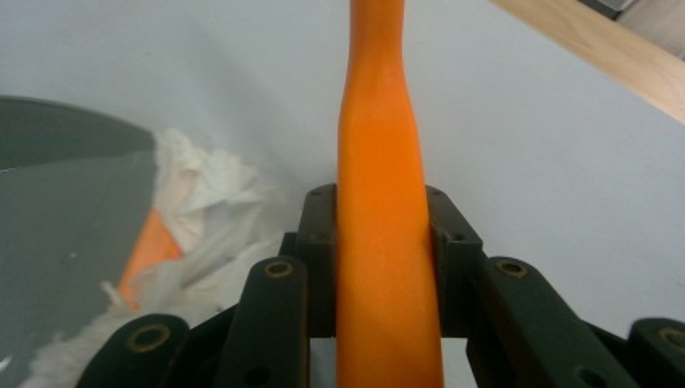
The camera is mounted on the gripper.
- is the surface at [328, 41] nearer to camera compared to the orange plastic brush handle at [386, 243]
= no
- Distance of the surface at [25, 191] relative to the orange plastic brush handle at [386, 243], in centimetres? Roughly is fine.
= 17
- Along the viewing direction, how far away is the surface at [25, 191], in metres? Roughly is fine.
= 0.16
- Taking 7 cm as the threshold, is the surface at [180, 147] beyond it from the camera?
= yes
